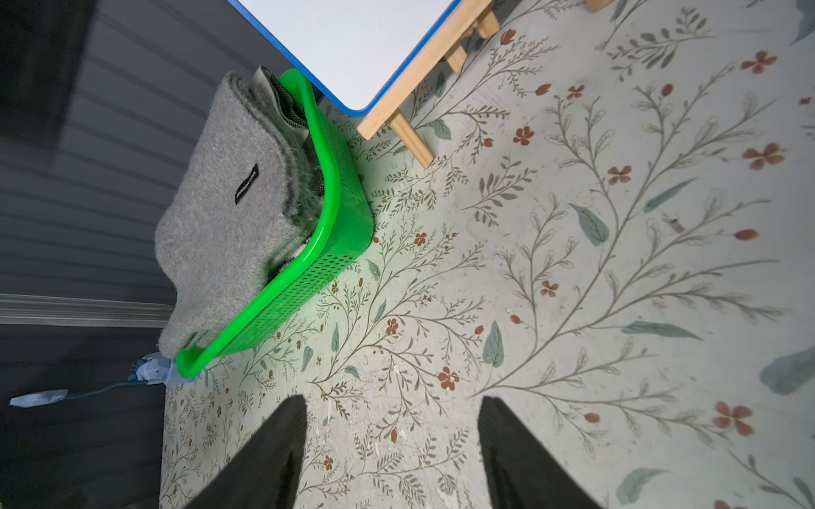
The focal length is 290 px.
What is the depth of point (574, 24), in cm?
24.9
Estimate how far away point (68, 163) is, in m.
0.45
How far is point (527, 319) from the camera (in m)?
0.22
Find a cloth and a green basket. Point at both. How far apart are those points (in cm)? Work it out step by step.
Cloth: at (242, 216), depth ≈ 31.8 cm
Green basket: at (341, 239), depth ≈ 29.5 cm
Gap in the image plane ≈ 11.7 cm
Depth gap = 31.8 − 29.5 = 2.3 cm
Distance = √(gap in the image plane² + depth gap²) = √(11.7² + 2.3²) = 11.9 cm
